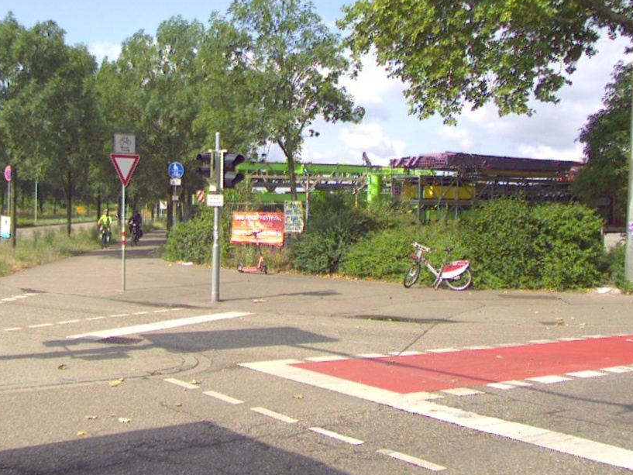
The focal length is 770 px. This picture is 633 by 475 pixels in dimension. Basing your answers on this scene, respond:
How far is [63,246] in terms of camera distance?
32.7 m

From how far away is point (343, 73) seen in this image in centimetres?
2200

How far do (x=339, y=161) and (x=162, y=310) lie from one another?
20.3 m

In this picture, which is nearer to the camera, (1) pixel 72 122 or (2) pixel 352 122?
(2) pixel 352 122

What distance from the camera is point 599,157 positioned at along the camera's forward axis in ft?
75.2

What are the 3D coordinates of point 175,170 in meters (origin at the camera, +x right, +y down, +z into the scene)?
(-5.37, -2.47, 28.89)

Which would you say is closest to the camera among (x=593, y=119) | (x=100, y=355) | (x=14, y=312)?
(x=100, y=355)

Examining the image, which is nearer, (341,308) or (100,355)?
(100,355)

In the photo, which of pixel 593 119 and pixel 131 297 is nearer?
pixel 131 297

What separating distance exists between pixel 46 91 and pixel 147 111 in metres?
5.28

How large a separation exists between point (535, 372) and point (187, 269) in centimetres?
1541

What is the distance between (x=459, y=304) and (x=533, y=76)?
6848 millimetres

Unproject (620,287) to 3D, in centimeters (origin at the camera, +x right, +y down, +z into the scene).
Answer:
(687, 112, 1984)

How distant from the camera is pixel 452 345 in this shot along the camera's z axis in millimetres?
11239

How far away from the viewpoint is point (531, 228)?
20124mm

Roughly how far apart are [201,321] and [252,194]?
12.8 meters

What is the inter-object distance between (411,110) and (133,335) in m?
14.5

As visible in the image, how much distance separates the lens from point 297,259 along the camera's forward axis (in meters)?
22.6

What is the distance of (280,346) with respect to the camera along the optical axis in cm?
1033

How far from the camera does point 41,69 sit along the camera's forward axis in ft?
83.3

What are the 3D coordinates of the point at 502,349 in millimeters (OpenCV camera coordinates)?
(2450, 1468, 11281)

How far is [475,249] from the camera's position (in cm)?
2009

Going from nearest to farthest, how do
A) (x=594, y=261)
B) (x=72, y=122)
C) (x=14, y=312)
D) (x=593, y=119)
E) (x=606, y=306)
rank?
(x=14, y=312), (x=606, y=306), (x=594, y=261), (x=593, y=119), (x=72, y=122)
